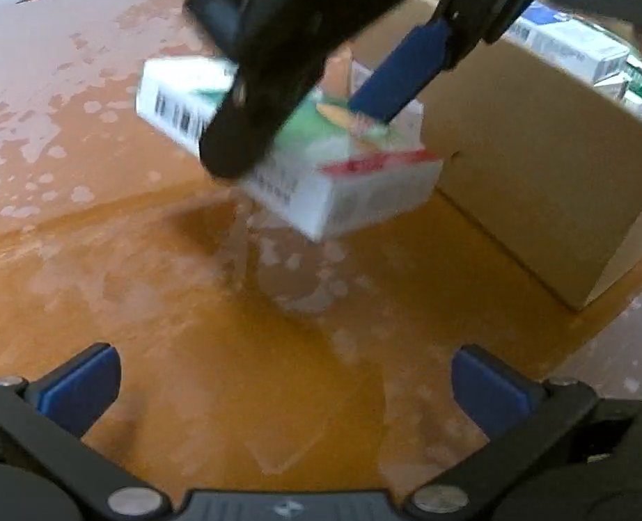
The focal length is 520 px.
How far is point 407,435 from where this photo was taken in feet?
0.62

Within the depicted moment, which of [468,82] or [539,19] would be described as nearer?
[468,82]

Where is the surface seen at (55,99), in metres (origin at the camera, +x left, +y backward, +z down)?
(0.190, -0.324, -0.114)

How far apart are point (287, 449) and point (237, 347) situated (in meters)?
0.05

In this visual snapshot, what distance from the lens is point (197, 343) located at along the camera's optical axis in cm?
20.5

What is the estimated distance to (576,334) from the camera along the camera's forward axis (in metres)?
0.24

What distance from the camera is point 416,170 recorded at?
173mm

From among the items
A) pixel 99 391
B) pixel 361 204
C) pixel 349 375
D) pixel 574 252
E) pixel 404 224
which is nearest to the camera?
pixel 99 391

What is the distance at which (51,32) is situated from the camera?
1.354ft

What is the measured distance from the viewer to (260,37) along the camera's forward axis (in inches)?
3.12

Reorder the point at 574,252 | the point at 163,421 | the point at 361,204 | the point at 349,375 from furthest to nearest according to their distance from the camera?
the point at 574,252 → the point at 349,375 → the point at 163,421 → the point at 361,204

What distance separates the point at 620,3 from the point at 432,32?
9.1 centimetres

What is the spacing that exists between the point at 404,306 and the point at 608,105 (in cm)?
13.1

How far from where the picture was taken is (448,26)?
168mm

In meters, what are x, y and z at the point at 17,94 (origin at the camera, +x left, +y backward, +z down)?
(0.226, -0.324, -0.121)

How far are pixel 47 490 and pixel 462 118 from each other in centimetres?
26.1

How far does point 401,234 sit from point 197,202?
0.358ft

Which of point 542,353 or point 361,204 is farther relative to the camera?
point 542,353

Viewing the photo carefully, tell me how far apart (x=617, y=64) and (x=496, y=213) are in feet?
0.52

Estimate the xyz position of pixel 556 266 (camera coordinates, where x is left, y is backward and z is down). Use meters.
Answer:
(-0.122, -0.249, 0.004)

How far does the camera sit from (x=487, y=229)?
0.932ft

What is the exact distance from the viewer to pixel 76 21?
0.43m

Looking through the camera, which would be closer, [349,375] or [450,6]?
[450,6]
